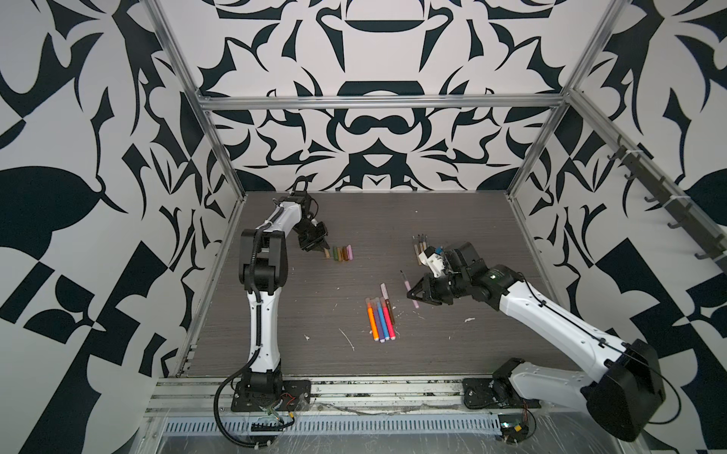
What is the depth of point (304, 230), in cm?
90.0
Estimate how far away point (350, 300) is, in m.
0.931
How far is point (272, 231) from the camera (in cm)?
63.1
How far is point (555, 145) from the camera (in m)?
1.005
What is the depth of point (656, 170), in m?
0.652
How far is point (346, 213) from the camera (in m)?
1.220
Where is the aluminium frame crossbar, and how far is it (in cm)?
(328, 101), 97.2 cm
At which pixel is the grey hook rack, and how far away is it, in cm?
(688, 220), 55.8 cm
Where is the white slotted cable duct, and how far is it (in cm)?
(452, 424), 71.3 cm
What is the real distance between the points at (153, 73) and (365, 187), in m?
0.790
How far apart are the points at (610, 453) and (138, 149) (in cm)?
136.4
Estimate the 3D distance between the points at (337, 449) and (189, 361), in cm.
48.3
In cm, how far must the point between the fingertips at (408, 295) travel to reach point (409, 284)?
3.1
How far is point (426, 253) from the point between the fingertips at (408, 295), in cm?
12.5
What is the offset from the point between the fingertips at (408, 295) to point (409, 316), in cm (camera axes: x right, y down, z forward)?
2.2, 9.7, 12.3
